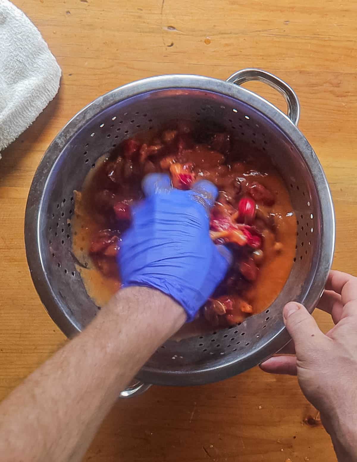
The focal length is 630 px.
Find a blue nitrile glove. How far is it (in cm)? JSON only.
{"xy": [173, 244], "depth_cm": 58.3}
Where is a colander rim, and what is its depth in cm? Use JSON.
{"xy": [179, 85], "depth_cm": 56.5}
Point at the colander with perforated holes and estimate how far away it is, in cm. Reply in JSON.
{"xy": [145, 117], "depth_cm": 61.9}
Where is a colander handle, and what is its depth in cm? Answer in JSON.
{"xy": [272, 83], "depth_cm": 58.9}
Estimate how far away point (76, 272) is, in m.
0.619
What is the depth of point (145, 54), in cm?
66.1
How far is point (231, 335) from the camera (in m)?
0.610
